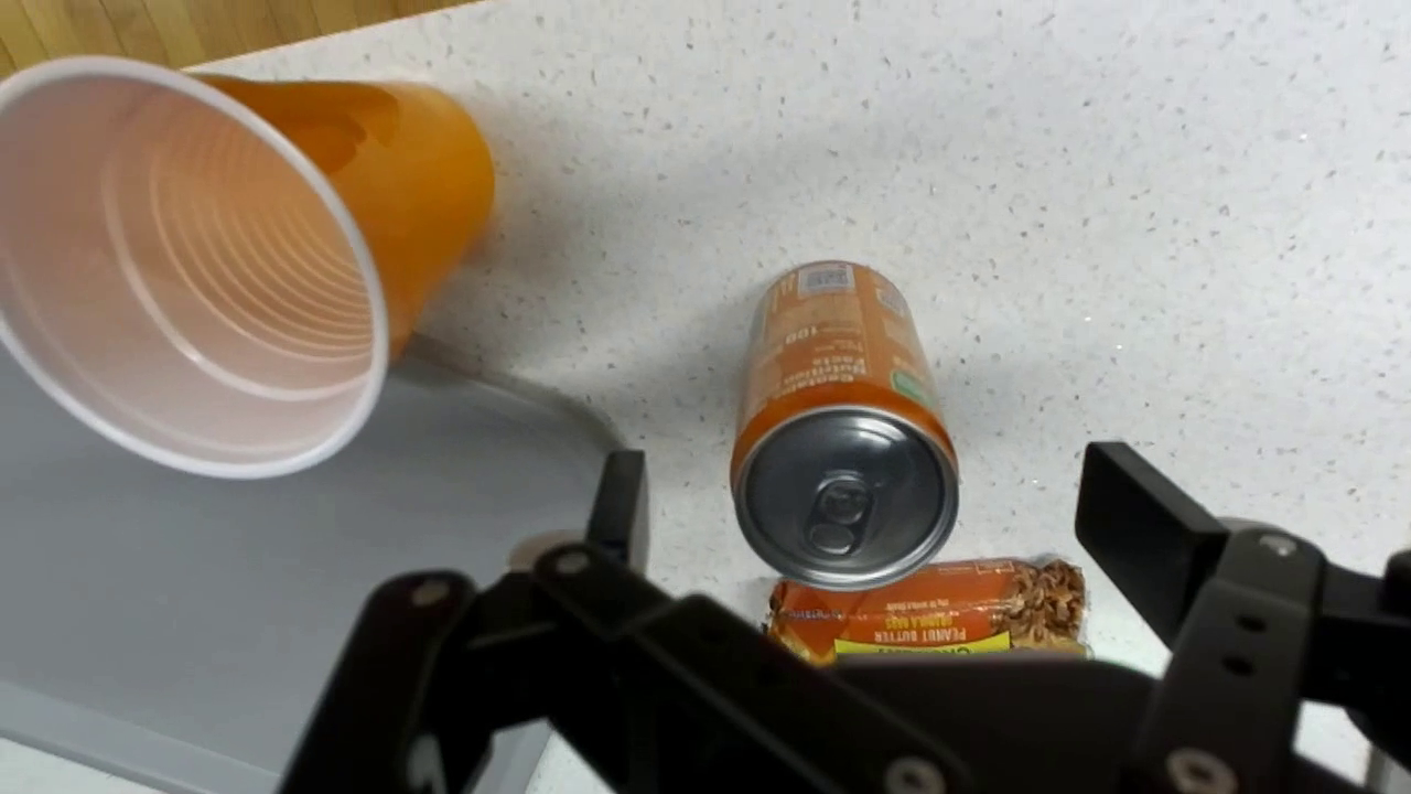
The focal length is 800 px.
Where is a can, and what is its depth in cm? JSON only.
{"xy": [844, 481], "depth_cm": 19.2}
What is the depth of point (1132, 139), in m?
0.248
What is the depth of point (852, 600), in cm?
31.5
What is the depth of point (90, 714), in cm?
41.7
